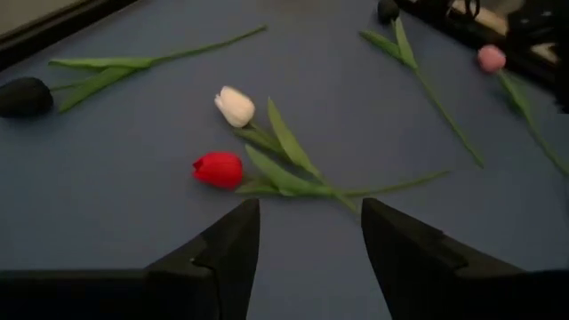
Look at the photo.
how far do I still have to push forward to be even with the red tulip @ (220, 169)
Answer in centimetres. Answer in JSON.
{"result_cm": 15.2}

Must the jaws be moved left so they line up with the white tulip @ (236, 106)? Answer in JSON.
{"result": true}

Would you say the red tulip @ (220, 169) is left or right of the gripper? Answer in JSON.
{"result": "left"}

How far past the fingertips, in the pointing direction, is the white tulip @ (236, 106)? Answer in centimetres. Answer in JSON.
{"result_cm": 21.8}

